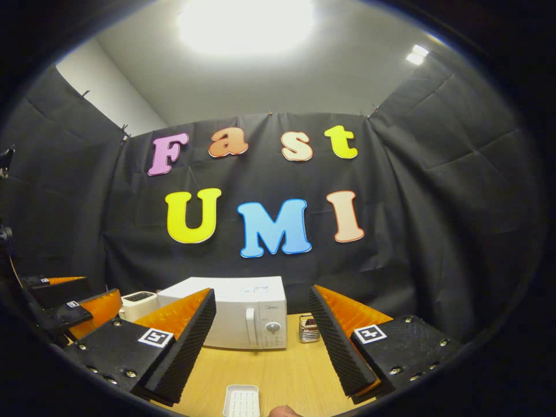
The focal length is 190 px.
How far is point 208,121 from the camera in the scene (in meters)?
1.101

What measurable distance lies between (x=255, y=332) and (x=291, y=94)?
2.628 metres

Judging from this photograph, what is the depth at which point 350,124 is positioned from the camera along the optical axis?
1119mm

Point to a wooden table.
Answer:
(288,370)

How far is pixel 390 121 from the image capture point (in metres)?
0.897

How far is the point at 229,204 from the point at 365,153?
2.951ft

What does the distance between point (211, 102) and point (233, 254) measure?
2.319 meters

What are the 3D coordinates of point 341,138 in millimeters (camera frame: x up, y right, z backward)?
(520, 427, -1083)

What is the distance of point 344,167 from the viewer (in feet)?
3.351

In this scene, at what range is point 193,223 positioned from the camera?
2.841 ft

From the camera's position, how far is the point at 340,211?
0.937 meters

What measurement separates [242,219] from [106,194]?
3.024 ft

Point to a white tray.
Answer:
(241, 401)

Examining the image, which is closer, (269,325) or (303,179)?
(269,325)

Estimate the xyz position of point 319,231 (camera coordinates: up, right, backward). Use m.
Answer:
(-0.128, 0.211, -0.899)

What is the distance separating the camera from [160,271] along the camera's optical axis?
77.3 cm

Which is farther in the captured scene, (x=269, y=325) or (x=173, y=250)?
(x=173, y=250)

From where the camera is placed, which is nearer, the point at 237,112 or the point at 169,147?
the point at 169,147

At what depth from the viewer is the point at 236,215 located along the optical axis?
898mm

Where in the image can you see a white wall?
[102, 92]
